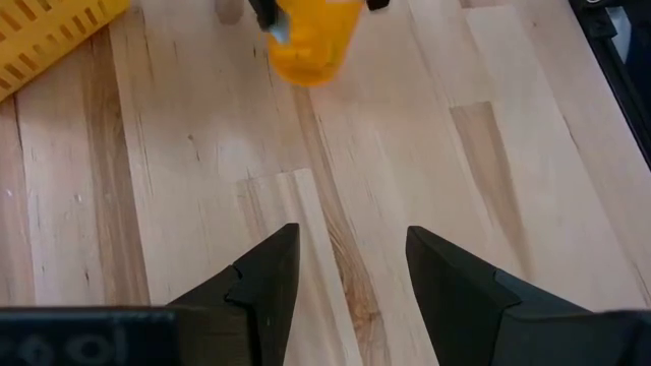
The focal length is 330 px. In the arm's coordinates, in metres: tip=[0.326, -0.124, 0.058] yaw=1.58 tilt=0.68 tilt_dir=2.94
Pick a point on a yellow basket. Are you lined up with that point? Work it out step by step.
Yellow basket: pixel (46, 25)
Spot straight below the gripper: (326, 260)
Error right in the image ~ -0.132 m
Error up in the image ~ 0.096 m
Image right, in the arm's axes = (cos(yaw), sin(yaw)) = (cos(1.58), sin(1.58)) = (-0.009, 1.000)
Image up, in the arm's axes = (-sin(yaw), cos(yaw)) = (-1.000, -0.009)
Move = error right * image right + error up * image up = -0.132 * (-0.009, 1.000) + 0.096 * (-1.000, -0.009) = (-0.095, -0.133) m
Target = tip + move = (0.326, -0.124) + (-0.095, -0.133) = (0.231, -0.257) m
Length of the move = sqrt((-0.095)**2 + (-0.133)**2) = 0.163 m
Lined up (within 0.02 m)? 0.163 >= 0.02, so no
